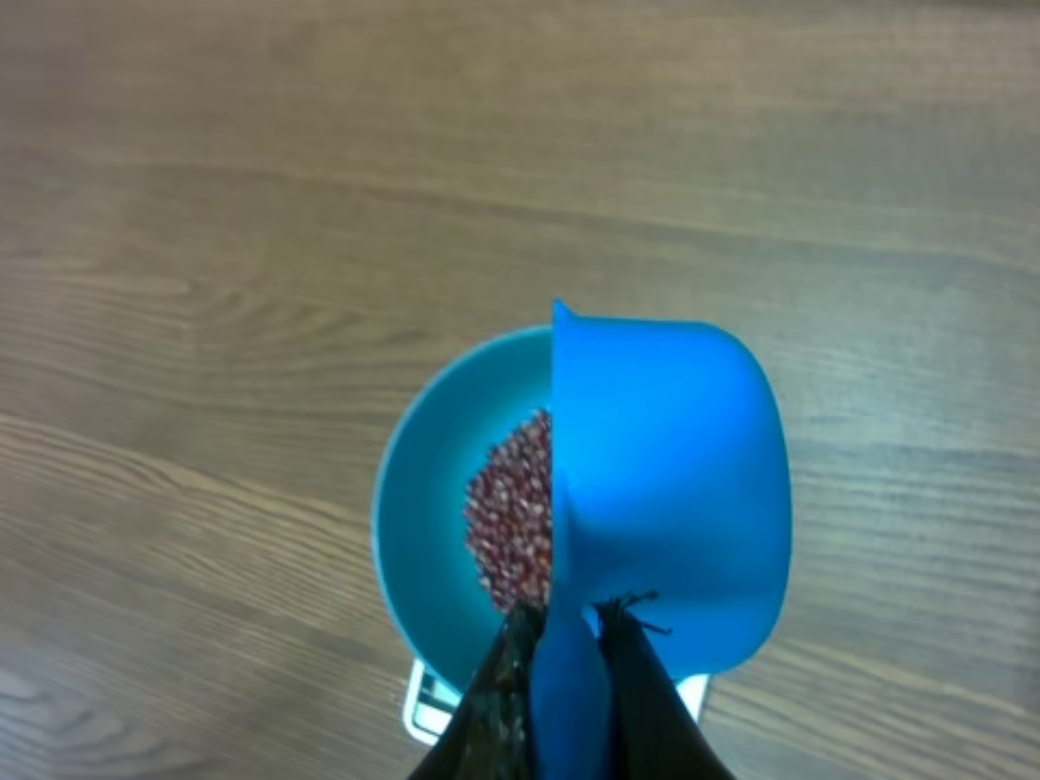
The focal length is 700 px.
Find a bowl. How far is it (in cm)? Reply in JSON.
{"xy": [490, 388], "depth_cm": 34.5}
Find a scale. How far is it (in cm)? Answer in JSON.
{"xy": [432, 707], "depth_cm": 37.9}
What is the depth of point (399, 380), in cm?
43.8
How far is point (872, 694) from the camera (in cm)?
34.8
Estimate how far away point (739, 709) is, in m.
0.360
